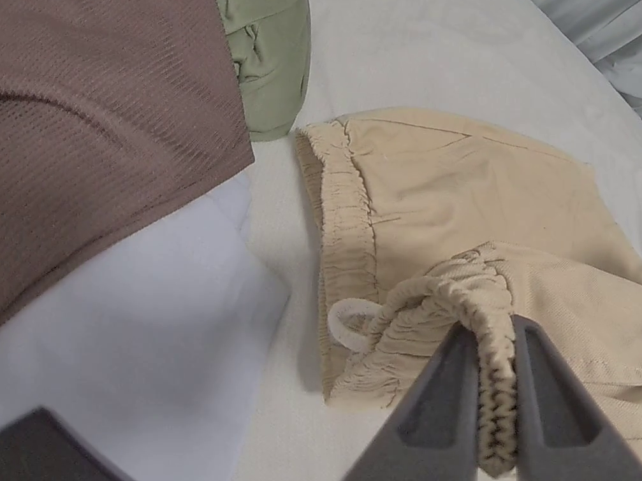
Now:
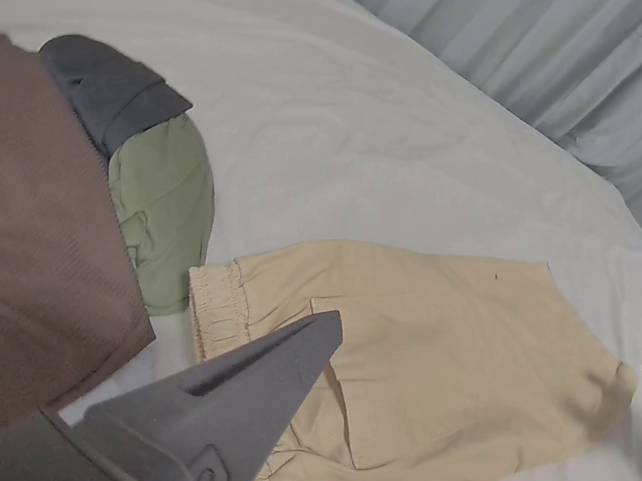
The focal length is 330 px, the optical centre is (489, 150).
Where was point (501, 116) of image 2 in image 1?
[548, 27]
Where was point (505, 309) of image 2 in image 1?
[562, 193]
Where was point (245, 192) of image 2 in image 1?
[339, 36]
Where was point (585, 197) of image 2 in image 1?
[618, 120]
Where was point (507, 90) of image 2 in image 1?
[556, 2]
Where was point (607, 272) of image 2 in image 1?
[635, 190]
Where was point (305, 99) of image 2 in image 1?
out of view
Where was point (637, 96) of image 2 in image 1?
out of view
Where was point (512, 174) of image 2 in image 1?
[561, 81]
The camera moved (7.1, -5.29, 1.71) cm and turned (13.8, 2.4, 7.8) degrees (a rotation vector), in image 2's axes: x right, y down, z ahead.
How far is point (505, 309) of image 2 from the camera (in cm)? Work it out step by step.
In image 1: (562, 193)
Lens distortion: too large to triangulate
Depth by eye: about 38.0 cm
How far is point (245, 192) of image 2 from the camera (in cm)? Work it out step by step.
In image 1: (339, 36)
Lens distortion: too large to triangulate
Depth by eye: about 25.9 cm
